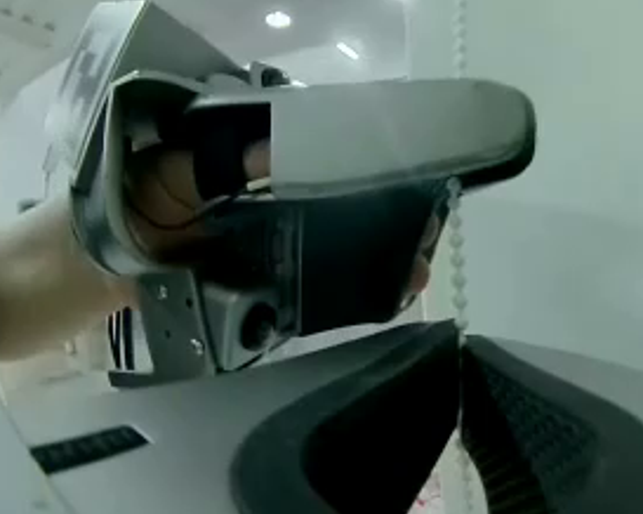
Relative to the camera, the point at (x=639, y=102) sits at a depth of 0.145 m.
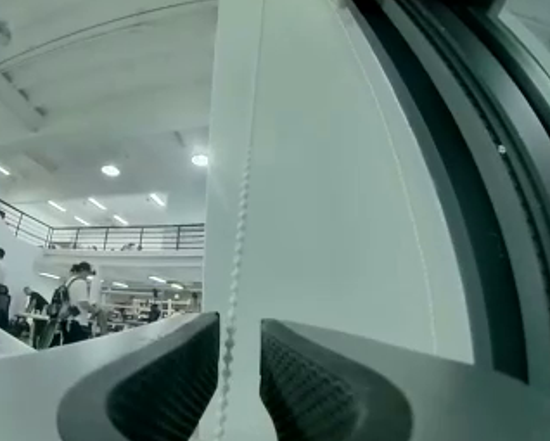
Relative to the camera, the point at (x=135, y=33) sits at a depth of 1.084 m.
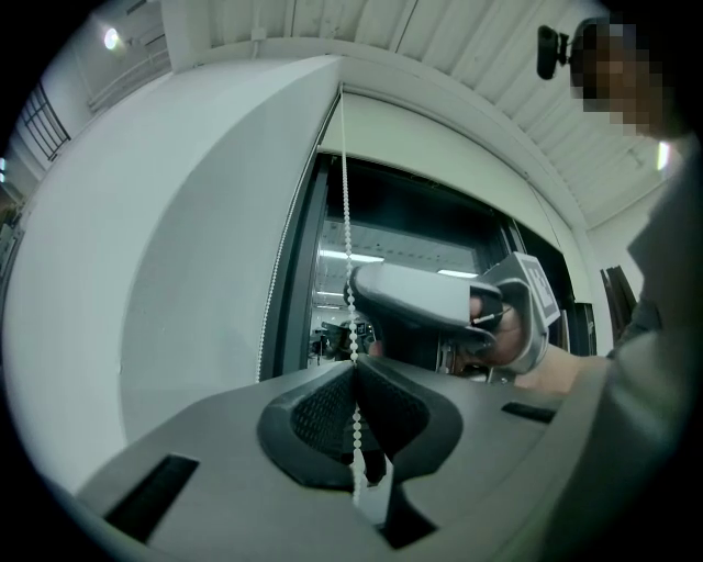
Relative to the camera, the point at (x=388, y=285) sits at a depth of 0.093 m.
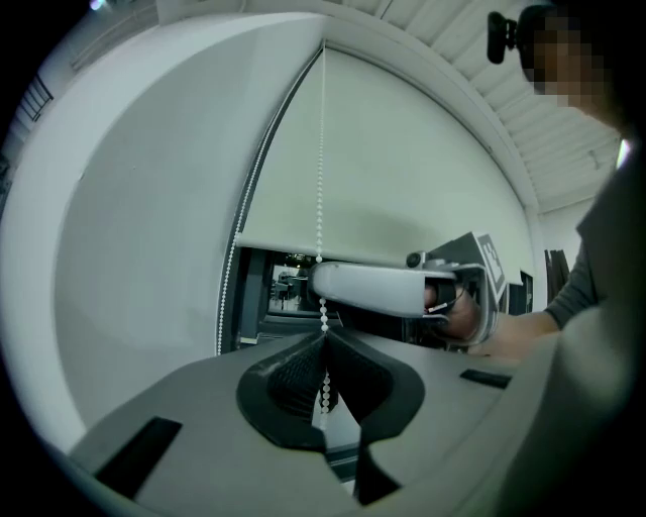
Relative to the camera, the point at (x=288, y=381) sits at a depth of 0.060 m.
